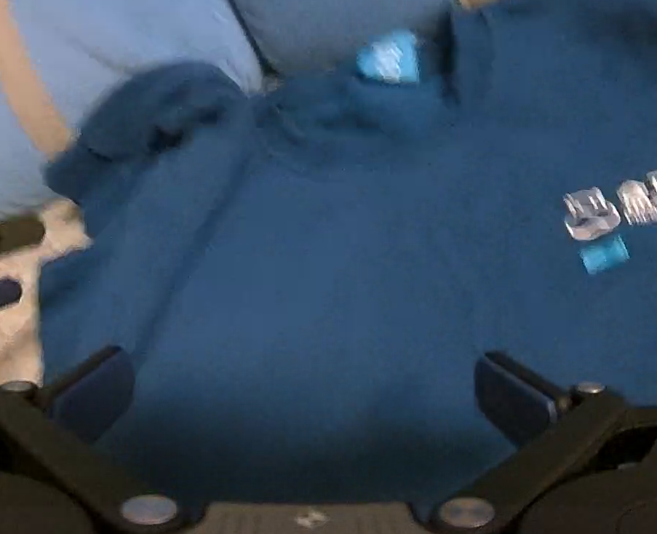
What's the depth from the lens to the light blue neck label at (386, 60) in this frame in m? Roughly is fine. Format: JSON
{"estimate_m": 0.34}

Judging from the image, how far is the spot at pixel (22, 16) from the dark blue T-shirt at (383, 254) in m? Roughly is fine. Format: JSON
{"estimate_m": 0.36}

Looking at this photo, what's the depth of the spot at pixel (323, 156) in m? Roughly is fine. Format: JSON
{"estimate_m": 0.34}

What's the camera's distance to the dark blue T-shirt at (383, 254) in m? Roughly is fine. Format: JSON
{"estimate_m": 0.27}

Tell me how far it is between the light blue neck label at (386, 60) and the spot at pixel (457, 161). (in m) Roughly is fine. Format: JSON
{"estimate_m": 0.10}

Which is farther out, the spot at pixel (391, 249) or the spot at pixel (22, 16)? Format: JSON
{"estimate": "spot at pixel (22, 16)"}

